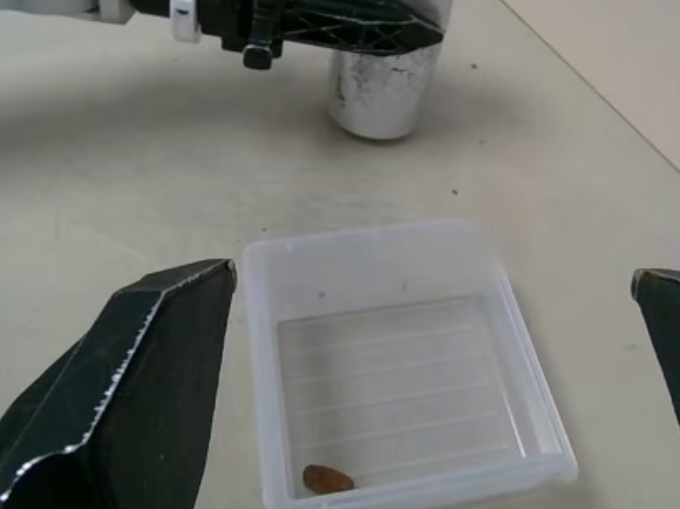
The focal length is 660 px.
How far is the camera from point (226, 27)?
0.282 m

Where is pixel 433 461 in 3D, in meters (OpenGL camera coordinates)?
(0.034, -0.075, -0.240)

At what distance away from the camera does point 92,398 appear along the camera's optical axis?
64mm

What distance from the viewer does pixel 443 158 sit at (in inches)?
13.25

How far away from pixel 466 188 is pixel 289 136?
96 millimetres

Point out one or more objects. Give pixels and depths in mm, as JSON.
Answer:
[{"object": "box", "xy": [402, 370], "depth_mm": 264}]

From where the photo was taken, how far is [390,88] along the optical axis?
1.013 ft

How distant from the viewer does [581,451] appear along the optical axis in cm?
23.9

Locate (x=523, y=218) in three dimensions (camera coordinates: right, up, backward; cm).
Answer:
(8.9, 1.8, -31.4)

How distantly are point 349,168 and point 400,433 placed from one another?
139 millimetres

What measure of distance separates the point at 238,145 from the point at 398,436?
170 mm

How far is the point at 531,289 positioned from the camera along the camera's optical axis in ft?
0.944

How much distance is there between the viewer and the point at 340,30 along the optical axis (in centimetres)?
27.9

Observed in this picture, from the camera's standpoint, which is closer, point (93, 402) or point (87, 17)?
point (93, 402)

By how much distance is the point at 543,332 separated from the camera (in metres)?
0.274

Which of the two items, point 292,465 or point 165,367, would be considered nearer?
point 165,367

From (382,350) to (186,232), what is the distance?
10.5 cm

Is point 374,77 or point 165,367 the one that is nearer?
point 165,367
